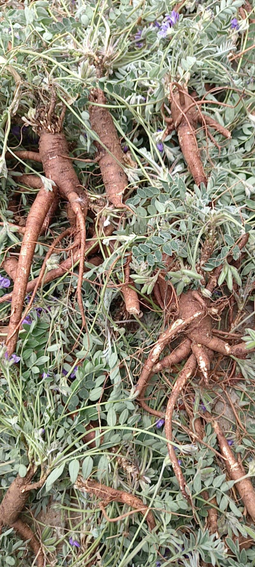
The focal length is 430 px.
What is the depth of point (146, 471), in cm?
27.2
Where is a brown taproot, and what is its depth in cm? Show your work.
Position in the image: (64, 177)
Edges: (53, 94), (85, 324)
Span in pixels = √((85 - 53)² + (324 - 94)²) = 232 px
True span ≈ 16.2 cm
Distance = focal length × true span / span in pixels = 430 × 16.2 / 232 = 30.0 cm
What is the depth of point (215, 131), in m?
0.305
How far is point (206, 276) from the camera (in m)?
0.279
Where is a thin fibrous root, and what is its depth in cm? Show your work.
Position in the image: (169, 416)
Edges: (184, 497), (191, 354)
Span in pixels = √((191 - 184)² + (497 - 354)²) = 143 px
True span ≈ 9.1 cm
Distance = focal length × true span / span in pixels = 430 × 9.1 / 143 = 27.4 cm
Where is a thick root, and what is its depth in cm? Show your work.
Position in the image: (26, 261)
Edges: (8, 355), (43, 187)
Span in pixels = √((43 - 8)² + (355 - 187)²) = 172 px
True span ≈ 11.5 cm
Distance = focal length × true span / span in pixels = 430 × 11.5 / 172 = 28.8 cm
